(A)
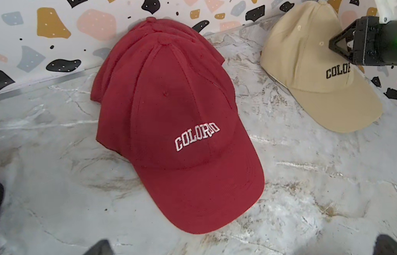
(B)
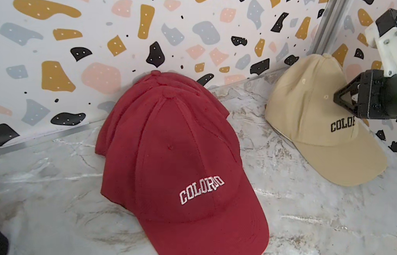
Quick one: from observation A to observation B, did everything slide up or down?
down

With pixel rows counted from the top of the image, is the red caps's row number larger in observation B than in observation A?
yes

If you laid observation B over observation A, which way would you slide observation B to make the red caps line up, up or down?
up

